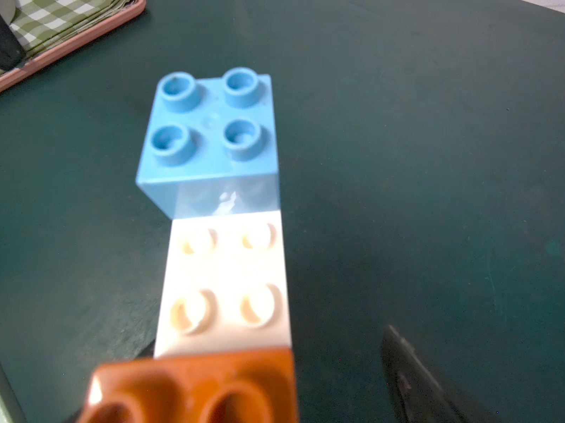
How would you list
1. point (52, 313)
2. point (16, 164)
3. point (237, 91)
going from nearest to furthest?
1. point (237, 91)
2. point (52, 313)
3. point (16, 164)

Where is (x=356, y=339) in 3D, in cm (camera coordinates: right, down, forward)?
(5.4, 8.8, 17.9)

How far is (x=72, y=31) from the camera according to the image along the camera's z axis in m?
0.338

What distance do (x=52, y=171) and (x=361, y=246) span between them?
32.3 cm

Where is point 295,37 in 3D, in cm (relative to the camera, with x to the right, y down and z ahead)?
(1.9, -24.3, 35.4)

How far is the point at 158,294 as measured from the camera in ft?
0.624

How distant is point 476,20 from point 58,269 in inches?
24.25

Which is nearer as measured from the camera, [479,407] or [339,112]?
[479,407]

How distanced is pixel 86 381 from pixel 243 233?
7.56 inches

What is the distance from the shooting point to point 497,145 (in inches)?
10.32

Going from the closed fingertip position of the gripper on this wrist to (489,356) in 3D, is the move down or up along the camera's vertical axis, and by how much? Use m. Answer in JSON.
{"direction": "down", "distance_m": 0.047}

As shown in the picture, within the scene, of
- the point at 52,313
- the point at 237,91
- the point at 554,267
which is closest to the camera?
the point at 237,91

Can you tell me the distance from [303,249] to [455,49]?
0.357m

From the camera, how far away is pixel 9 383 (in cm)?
16.2

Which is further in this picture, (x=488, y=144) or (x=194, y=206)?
(x=488, y=144)

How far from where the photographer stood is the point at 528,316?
188 millimetres

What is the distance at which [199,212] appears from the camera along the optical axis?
6.7 centimetres

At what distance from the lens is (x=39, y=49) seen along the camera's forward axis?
0.317m

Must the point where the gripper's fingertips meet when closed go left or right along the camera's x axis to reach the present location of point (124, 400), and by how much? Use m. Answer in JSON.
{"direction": "left", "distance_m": 0.027}

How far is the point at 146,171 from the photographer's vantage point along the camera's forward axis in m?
0.055

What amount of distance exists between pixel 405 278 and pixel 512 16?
17.98 inches

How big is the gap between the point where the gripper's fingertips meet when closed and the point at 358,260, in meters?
0.129

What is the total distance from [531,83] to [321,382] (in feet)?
1.350

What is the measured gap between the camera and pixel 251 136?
2.37 inches

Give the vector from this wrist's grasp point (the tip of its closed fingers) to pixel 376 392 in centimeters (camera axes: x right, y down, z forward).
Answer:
(6.7, 6.5, 7.0)

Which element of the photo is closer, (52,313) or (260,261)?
(260,261)

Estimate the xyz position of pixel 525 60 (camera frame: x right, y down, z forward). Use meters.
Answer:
(0.325, -0.190, 0.330)
